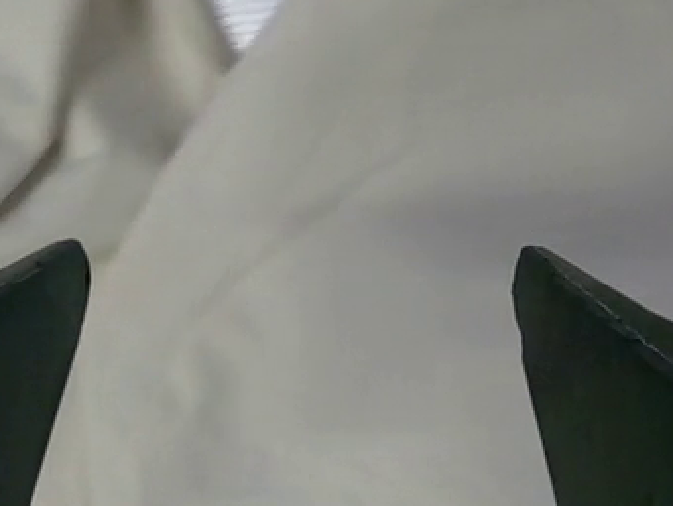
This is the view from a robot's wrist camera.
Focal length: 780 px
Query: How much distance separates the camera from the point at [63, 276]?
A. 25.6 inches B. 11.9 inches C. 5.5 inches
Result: C.
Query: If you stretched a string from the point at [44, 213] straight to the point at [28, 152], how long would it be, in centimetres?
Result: 2.0 centimetres
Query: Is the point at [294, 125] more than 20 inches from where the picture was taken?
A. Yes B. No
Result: B.
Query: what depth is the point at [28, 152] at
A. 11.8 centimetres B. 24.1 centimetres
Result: B.
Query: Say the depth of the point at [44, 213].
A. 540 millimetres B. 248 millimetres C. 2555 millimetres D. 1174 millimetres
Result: B.
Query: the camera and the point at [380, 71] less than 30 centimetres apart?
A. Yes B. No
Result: A.
